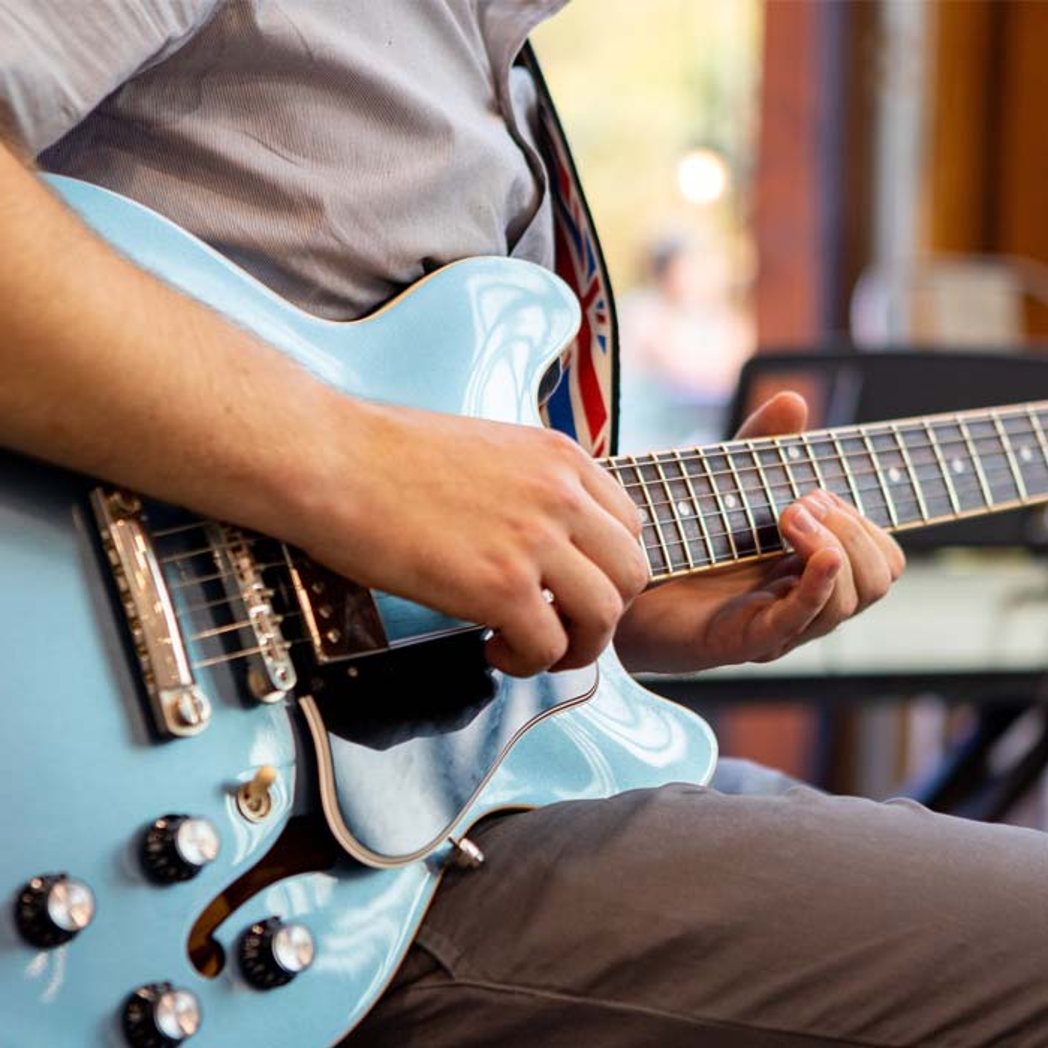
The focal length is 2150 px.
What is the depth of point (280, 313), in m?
0.837
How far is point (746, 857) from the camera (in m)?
0.804
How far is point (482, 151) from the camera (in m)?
0.936
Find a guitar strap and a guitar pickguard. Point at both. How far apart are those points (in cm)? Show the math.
Guitar strap: pixel (592, 292), depth ≈ 104.3 cm
Guitar pickguard: pixel (421, 741), depth ≈ 81.9 cm
Difference across the image ≈ 20.8 cm
Depth difference = 104.3 - 81.9 = 22.4 cm
Distance = sqrt(difference across the image^2 + depth difference^2) = sqrt(20.8^2 + 22.4^2) = 30.6 cm
